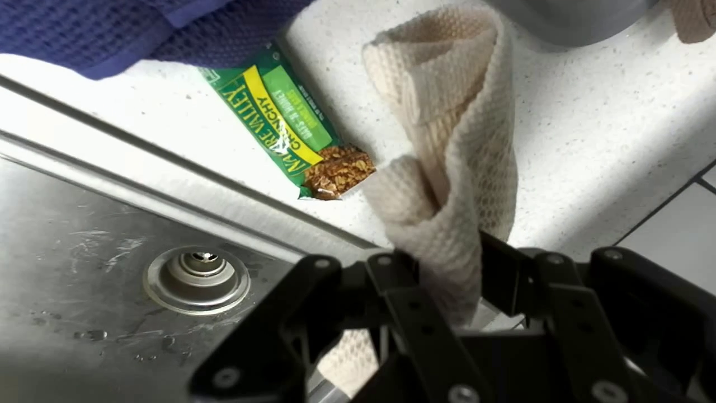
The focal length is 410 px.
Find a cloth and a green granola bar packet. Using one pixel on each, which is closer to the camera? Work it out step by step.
Cloth: pixel (441, 195), depth ≈ 14.1 cm
Green granola bar packet: pixel (259, 87), depth ≈ 21.4 cm
Comparison: 14.1 < 21.4
Answer: cloth
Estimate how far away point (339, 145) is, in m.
0.243
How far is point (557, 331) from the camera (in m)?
0.085
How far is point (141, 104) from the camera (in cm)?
22.8
